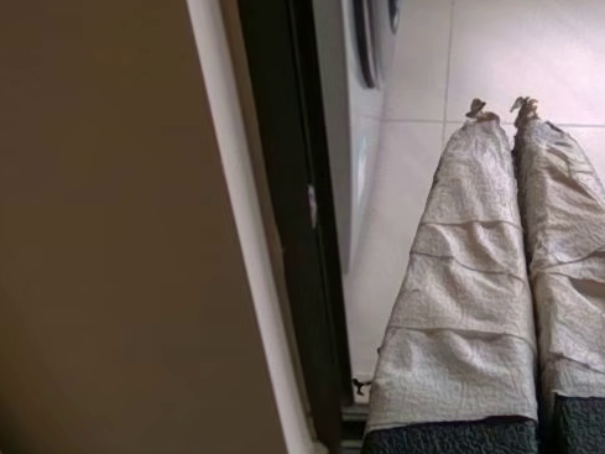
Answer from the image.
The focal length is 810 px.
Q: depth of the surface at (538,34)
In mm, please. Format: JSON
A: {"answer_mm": 2169}
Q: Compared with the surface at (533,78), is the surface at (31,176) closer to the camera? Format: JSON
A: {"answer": true}
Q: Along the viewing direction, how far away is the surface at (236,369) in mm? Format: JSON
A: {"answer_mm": 930}
